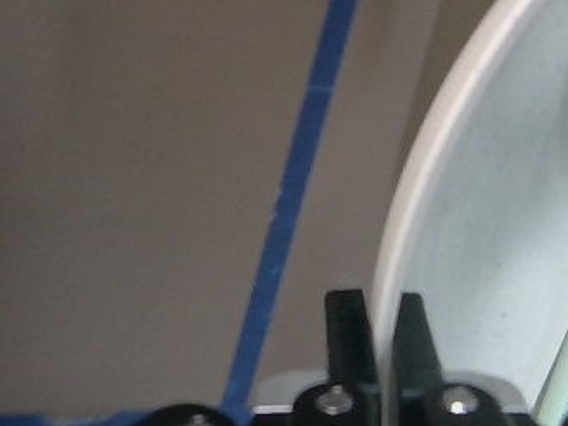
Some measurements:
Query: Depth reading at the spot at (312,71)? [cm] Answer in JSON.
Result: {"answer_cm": 25.3}
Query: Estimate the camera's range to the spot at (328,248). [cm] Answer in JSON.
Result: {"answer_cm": 28.1}
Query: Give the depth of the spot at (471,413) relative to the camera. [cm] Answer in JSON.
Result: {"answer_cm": 11.1}
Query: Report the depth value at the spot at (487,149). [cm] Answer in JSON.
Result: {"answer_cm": 15.3}
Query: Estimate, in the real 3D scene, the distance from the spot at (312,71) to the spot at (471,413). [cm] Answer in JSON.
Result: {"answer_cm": 16.0}
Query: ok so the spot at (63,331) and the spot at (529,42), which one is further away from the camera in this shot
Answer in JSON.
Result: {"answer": "spot at (63,331)"}
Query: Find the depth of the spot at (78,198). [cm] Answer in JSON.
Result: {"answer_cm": 24.3}
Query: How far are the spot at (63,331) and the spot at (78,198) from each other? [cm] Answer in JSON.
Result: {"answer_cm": 4.5}
